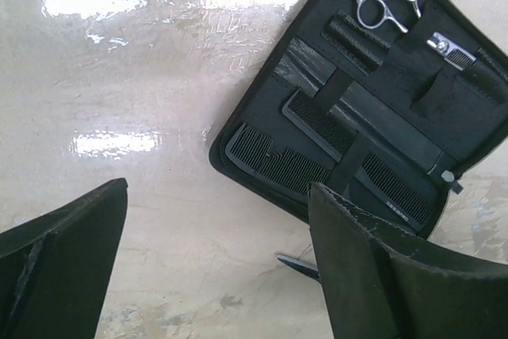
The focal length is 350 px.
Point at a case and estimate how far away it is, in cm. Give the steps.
Pixel: (409, 113)
Edges: (302, 219), (453, 5)
Apparent size = √((453 − 302)² + (219 − 5)²) = 262 px
Actual size ≈ 21.0 cm
Distance from the camera = focal length × actual size ÷ apparent size = 350 × 21.0 ÷ 262 = 28.1 cm
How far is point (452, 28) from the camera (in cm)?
27.7
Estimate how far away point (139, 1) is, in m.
0.25
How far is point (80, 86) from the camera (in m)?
0.27
